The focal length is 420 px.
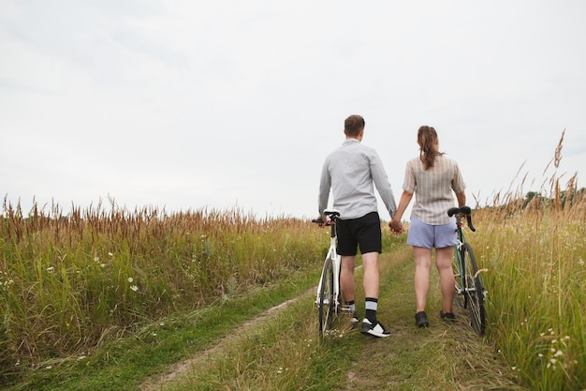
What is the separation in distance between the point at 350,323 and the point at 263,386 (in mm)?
1842

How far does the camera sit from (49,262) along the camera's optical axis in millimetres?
5582

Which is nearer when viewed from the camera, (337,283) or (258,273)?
(337,283)

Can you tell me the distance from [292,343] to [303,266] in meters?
6.98

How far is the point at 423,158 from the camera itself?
16.3 feet

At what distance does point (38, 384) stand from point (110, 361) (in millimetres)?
715

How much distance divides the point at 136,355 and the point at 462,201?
4.30 meters

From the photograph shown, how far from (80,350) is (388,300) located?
4375mm

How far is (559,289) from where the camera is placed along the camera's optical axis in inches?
129

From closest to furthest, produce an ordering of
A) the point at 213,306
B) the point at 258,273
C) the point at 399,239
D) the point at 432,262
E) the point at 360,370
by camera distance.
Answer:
1. the point at 360,370
2. the point at 213,306
3. the point at 258,273
4. the point at 432,262
5. the point at 399,239

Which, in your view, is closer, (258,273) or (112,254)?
(112,254)

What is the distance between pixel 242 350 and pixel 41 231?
4.09 m

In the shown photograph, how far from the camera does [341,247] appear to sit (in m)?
5.10

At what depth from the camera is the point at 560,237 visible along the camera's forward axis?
4.23 metres

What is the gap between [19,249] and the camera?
19.1ft

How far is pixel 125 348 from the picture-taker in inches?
200

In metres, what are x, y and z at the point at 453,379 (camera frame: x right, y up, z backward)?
(1.34, -1.53, -3.53)

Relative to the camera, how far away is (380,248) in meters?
4.96

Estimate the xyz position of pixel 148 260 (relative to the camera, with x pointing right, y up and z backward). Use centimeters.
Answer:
(-234, -105, -688)

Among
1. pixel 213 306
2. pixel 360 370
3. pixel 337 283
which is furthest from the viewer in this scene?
pixel 213 306

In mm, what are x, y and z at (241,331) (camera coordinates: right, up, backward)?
(-702, -1835, -5742)

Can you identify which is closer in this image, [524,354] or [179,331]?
[524,354]

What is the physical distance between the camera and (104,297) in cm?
564
